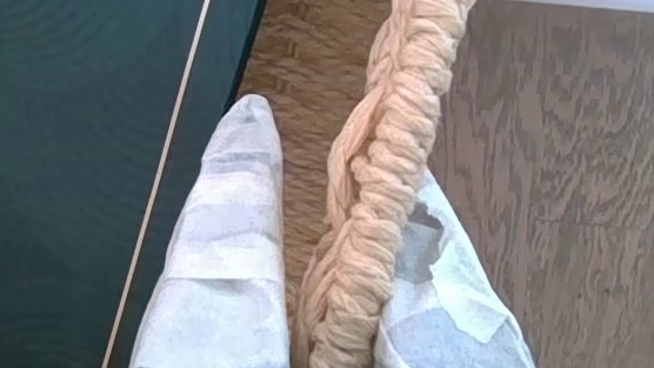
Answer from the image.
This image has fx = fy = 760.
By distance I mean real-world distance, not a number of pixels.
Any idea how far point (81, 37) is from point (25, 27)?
15 millimetres
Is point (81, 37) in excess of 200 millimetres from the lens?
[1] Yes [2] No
[2] No
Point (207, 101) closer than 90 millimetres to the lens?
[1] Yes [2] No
[2] No
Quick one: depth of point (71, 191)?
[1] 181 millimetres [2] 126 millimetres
[1] 181 millimetres
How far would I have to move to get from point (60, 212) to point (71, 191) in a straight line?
6 millimetres
